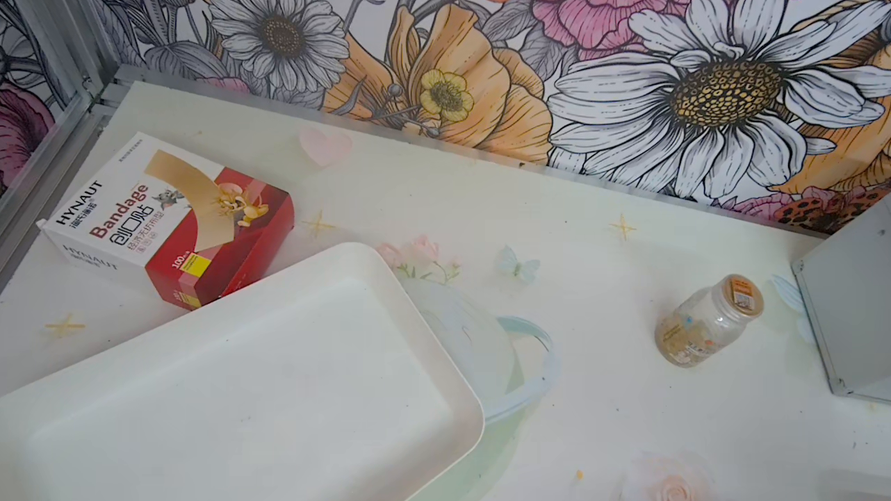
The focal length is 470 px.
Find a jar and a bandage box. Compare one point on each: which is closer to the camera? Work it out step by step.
Jar: pixel (716, 313), depth ≈ 40.4 cm
Bandage box: pixel (169, 223), depth ≈ 35.3 cm
Comparison: 35.3 < 40.4
Closer to the camera: bandage box
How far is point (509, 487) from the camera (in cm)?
36.6
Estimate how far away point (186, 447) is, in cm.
32.1
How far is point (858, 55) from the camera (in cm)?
44.5
